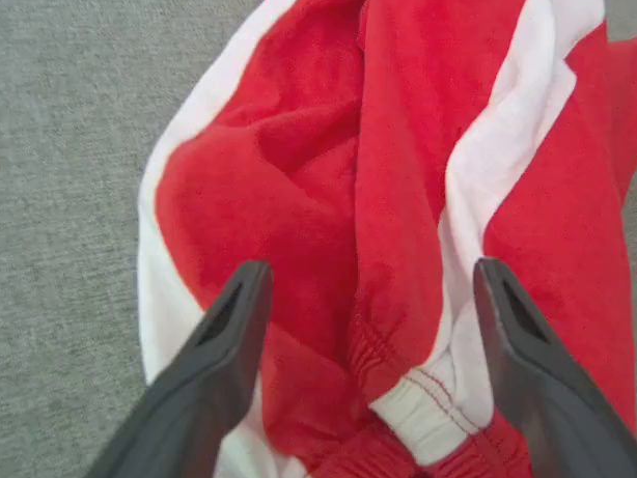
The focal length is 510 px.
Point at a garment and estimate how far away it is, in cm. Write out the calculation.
Location: (407, 134)
Endpoints: (139, 240), (625, 254)
Apparent size = √((625 - 139)² + (254 - 240)²) = 486 px
Physical size ≈ 14.5 cm
Distance = focal length · physical size / apparent size = 510 · 14.5 / 486 = 15.2 cm
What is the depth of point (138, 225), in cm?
15.0
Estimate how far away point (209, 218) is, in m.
0.139
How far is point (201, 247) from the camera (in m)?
0.136
